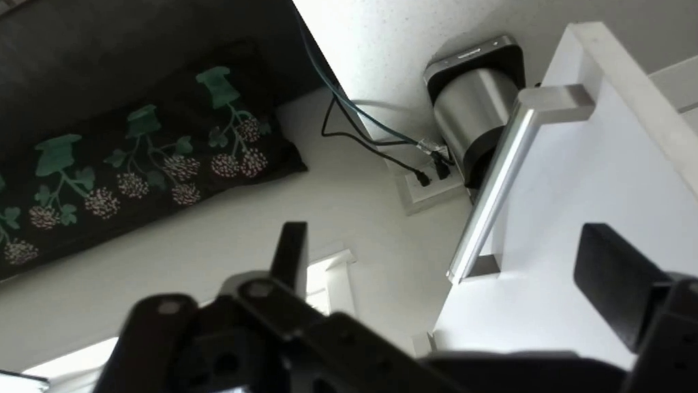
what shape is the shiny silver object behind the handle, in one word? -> cylinder
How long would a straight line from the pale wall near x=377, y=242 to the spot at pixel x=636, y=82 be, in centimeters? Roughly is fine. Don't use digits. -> eighty-eight centimetres
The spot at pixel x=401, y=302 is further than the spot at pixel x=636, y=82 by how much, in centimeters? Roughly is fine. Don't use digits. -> seventy-seven centimetres
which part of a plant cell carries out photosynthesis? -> the chloroplast carries out photosynthesis.
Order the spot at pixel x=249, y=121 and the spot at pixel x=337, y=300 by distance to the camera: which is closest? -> the spot at pixel x=337, y=300
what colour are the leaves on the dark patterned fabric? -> green
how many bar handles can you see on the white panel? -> there is one bar handle on the white panel.
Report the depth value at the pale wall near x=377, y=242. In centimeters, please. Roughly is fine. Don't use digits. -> one hundred eight centimetres
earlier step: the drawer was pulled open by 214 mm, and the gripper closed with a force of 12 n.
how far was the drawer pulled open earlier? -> the drawer was pulled open by 214 mm.
